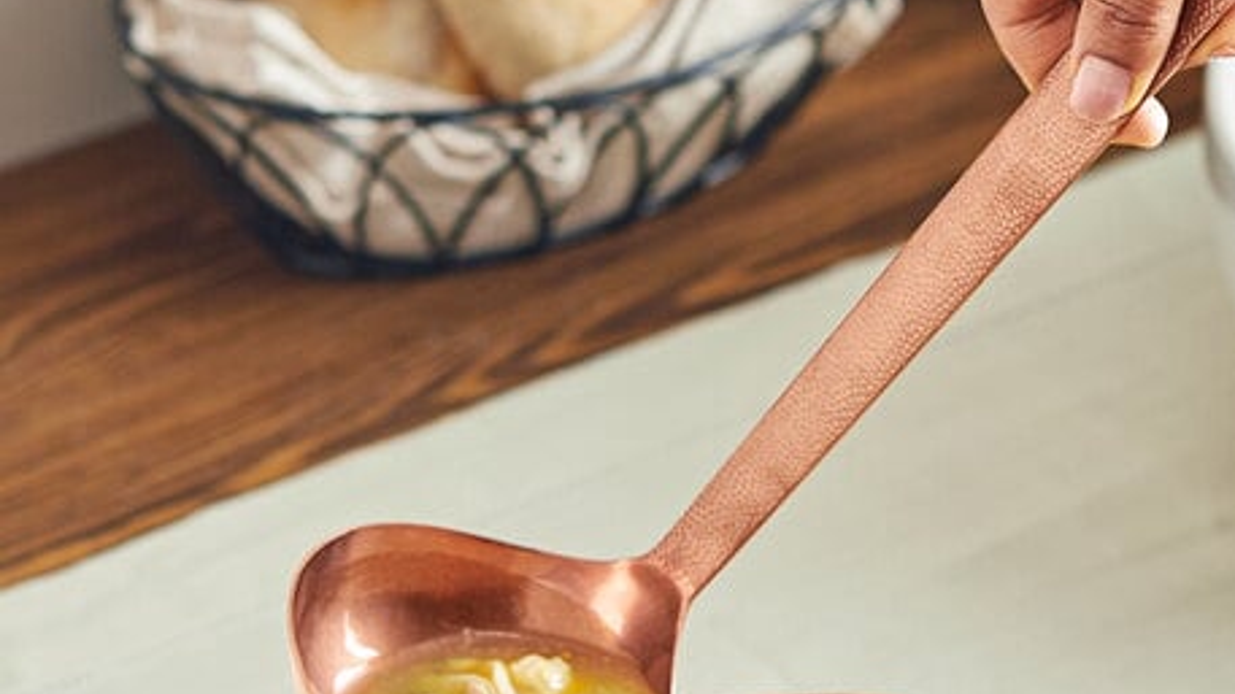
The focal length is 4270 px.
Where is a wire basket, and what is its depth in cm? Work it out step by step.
Location: (512, 144)
Edges: (228, 201), (893, 6)
Apparent size = √((893 − 228)² + (201 − 6)²) = 693 px
Physical size ≈ 20.9 cm
Distance = focal length × physical size ÷ apparent size = 4270 × 20.9 ÷ 693 = 128.8 cm
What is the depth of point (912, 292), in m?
1.015
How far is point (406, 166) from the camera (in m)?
1.268
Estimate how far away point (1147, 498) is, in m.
1.208
